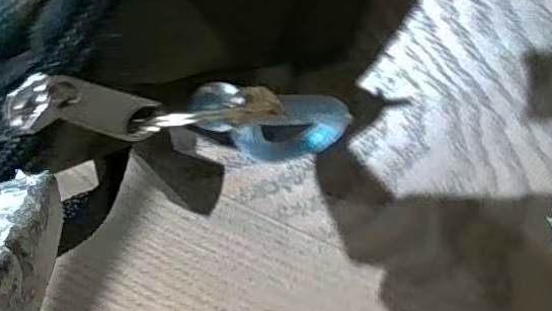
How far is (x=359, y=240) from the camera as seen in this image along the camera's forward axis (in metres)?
0.298

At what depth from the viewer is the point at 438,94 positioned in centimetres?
27.9

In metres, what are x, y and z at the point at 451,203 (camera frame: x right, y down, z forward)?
(0.075, 0.021, 0.284)

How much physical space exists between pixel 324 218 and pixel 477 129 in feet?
0.251

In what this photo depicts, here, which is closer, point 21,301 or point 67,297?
point 21,301

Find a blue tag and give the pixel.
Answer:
[289,126]

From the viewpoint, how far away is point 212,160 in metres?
0.312

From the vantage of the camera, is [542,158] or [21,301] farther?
[542,158]

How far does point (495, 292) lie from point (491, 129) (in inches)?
2.77

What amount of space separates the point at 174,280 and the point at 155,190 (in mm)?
47

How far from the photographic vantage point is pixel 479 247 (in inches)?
11.10

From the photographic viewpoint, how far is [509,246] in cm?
27.8

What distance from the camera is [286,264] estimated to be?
31.0 cm

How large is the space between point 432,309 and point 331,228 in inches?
2.30

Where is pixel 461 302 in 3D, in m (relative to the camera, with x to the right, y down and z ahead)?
(0.082, 0.065, 0.287)

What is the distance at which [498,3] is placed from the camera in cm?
26.8

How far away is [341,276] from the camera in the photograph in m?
0.302

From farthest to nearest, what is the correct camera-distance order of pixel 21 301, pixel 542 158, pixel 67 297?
pixel 67 297
pixel 542 158
pixel 21 301
